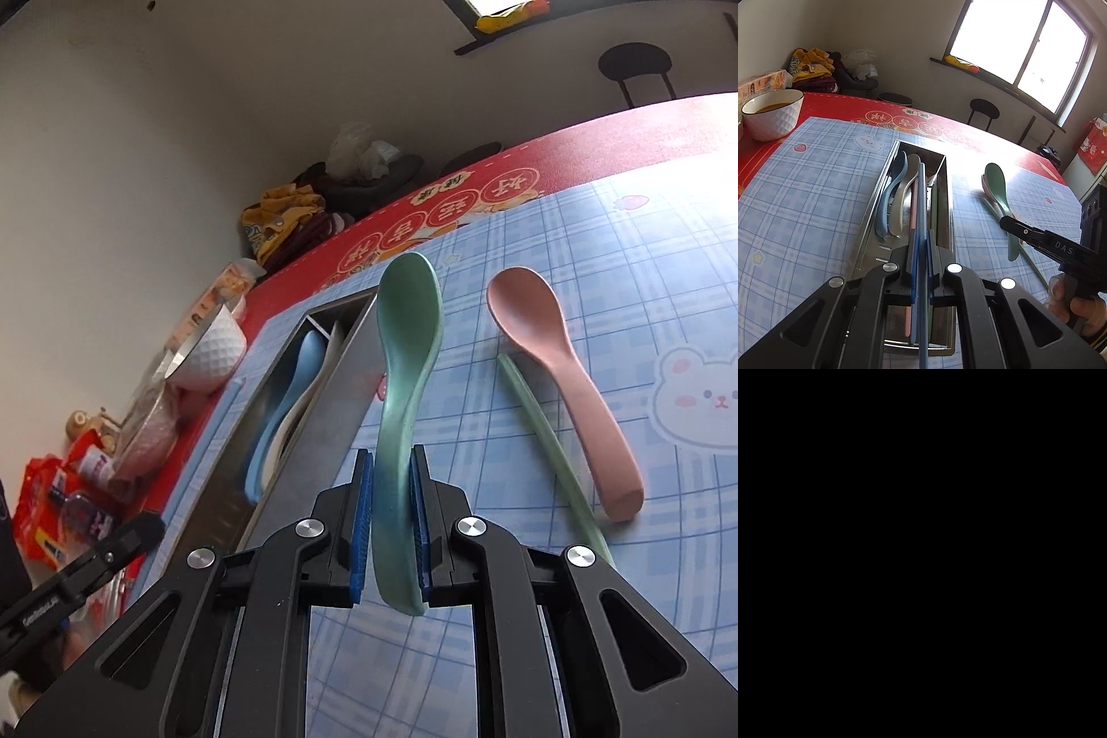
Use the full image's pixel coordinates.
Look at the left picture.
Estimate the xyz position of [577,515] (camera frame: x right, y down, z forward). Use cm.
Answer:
(7.3, 5.2, 10.1)

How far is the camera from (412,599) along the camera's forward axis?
0.092 meters

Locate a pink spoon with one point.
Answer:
(559, 369)

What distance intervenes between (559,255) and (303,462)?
20.6 cm

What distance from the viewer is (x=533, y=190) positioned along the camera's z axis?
0.904 feet

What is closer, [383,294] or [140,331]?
[383,294]

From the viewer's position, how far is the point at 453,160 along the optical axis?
0.988m

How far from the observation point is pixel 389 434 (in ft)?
0.382

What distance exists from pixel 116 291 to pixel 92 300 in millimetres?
70

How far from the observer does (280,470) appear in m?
0.175

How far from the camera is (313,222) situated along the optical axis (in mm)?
828

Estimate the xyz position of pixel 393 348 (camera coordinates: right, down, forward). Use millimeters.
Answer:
(10, -8, 139)

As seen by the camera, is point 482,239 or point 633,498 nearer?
point 633,498

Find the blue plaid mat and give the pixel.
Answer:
[707, 539]

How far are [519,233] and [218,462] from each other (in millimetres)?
286

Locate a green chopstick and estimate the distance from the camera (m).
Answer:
[548, 443], 0.127 m

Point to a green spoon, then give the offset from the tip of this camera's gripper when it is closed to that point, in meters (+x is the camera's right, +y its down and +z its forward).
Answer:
(408, 317), offset (0.008, -0.060, 0.014)

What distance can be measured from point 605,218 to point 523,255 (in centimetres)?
7.0

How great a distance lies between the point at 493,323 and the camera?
200 mm

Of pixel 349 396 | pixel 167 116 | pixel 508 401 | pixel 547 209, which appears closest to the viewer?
pixel 508 401

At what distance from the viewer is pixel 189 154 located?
872 mm
